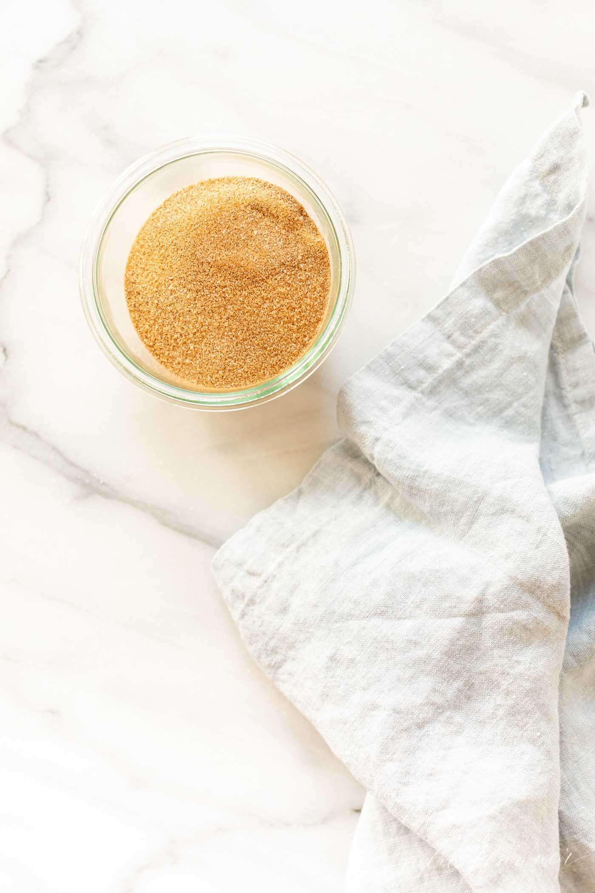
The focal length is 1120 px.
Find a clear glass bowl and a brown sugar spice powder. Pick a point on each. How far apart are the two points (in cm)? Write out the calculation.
Clear glass bowl: pixel (137, 211), depth ≈ 46.6 cm
Brown sugar spice powder: pixel (228, 282), depth ≈ 43.8 cm
Gap across the image ≈ 5.2 cm
Depth gap = 46.6 − 43.8 = 2.8 cm
Total distance = √(gap across the image² + depth gap²) = √(5.2² + 2.8²) = 5.9 cm
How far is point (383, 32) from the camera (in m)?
0.49
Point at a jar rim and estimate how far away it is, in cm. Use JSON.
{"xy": [130, 186], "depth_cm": 45.8}
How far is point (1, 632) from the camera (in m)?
0.48
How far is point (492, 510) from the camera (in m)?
0.44
